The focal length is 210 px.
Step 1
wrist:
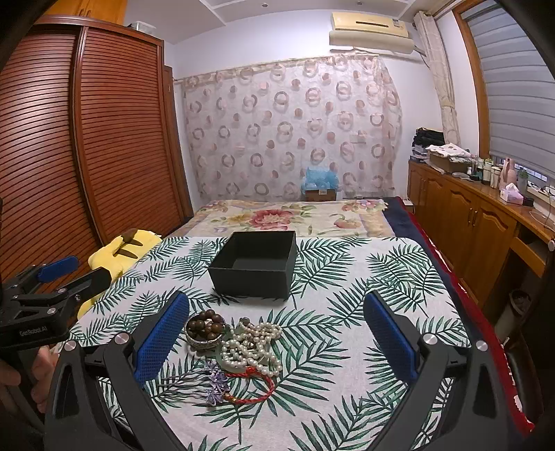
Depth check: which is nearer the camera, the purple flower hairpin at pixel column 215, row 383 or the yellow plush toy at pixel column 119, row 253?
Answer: The purple flower hairpin
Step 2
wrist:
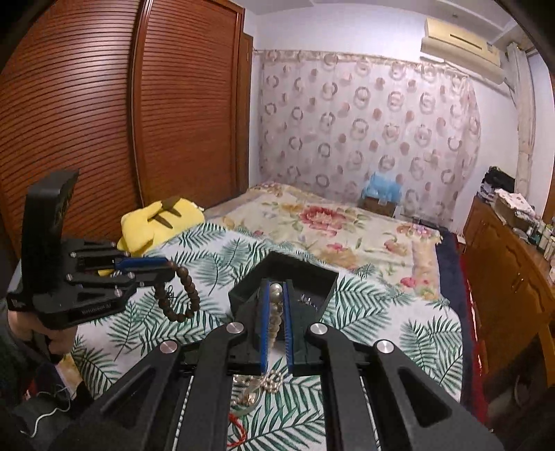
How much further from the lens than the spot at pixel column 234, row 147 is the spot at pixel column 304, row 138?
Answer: 0.675 metres
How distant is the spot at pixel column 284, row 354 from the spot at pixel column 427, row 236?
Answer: 1.275 metres
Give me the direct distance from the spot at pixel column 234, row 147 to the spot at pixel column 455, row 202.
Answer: 2.046 metres
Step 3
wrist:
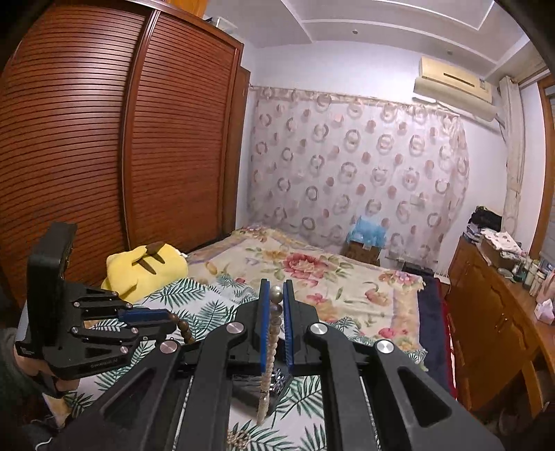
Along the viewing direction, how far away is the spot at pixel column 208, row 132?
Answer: 1.140 metres
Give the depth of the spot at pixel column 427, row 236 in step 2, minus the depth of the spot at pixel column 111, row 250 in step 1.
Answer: 0.485 metres
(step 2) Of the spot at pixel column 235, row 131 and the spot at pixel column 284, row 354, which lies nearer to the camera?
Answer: The spot at pixel column 284, row 354
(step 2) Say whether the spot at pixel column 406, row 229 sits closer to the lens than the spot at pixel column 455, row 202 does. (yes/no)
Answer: Yes
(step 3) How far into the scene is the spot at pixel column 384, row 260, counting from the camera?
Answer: 1.971 metres
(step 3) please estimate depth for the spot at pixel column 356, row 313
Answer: 0.907 metres
